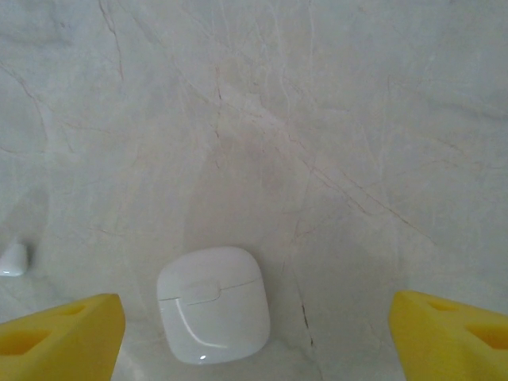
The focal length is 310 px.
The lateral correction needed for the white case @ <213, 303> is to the left.
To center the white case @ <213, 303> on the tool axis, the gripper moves 1.6 cm left and 2.2 cm down.
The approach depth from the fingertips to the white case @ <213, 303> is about 2.3 cm.
